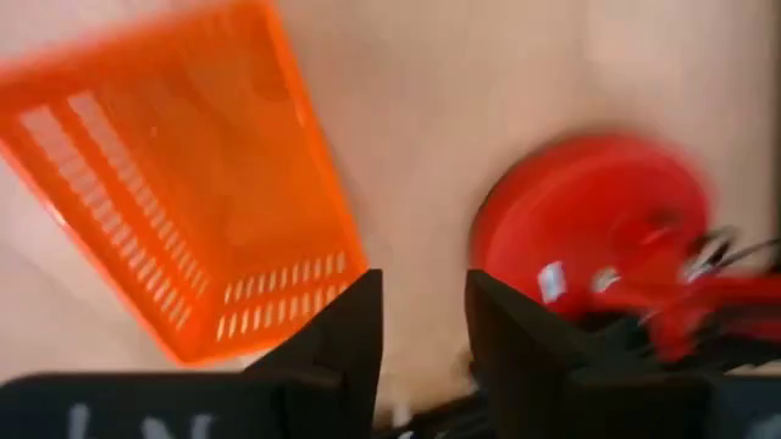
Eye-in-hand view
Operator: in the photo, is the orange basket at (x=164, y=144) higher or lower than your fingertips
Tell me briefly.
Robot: The orange basket at (x=164, y=144) is higher in the photo.
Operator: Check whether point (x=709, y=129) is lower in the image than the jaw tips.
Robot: No.
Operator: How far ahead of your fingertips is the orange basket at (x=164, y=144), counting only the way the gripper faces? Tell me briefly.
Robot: 0.105 m ahead.
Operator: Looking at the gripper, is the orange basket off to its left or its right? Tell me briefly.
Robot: The orange basket? left.
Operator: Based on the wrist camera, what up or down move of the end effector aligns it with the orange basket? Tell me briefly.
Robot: I'd say 0.022 m up.
